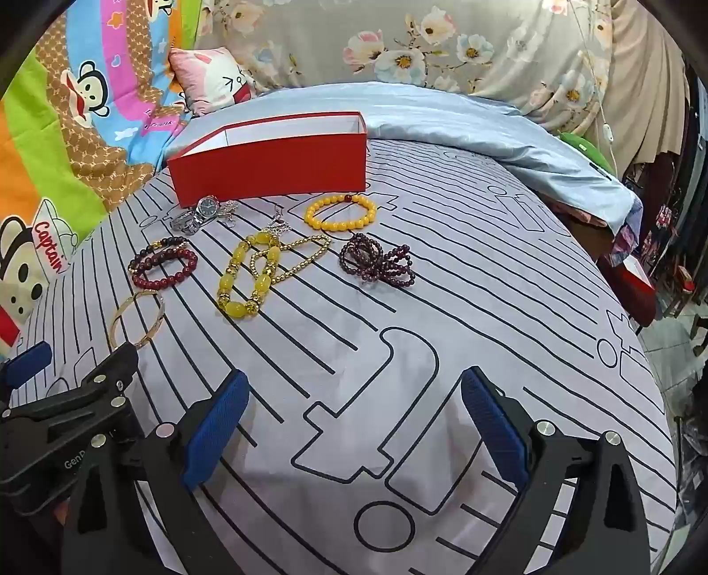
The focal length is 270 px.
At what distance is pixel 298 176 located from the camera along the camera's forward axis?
262 millimetres

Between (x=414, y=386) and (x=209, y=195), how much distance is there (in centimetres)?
26.8

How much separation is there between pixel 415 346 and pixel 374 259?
70 millimetres

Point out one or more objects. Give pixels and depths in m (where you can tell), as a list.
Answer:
- floral cover (421, 44)
- pale blue sheet (465, 120): 0.564 m
- gold bangle (137, 321)
- gold bead chain (252, 274)
- silver watch (202, 212): 0.244 m
- open red box (275, 166): 0.250 m

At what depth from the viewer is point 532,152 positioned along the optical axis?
1.343 ft

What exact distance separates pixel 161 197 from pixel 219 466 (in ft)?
1.245

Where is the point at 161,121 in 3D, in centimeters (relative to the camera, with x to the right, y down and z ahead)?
(-52.7, -47.7, 48.7)

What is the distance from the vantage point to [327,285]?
185 mm

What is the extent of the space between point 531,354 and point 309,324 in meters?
0.138

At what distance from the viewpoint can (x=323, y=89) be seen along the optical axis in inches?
34.48

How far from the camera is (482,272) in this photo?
19.1 centimetres

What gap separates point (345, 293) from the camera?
0.179 meters

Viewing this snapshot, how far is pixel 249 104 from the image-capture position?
73.6 centimetres

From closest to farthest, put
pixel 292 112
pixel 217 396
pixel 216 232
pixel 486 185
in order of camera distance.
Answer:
pixel 217 396, pixel 216 232, pixel 486 185, pixel 292 112

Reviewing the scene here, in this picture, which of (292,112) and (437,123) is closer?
(437,123)

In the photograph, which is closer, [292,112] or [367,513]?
[367,513]

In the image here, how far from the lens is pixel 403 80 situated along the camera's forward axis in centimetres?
91.9

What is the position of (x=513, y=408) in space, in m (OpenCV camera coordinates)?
(0.054, 0.038, 0.077)
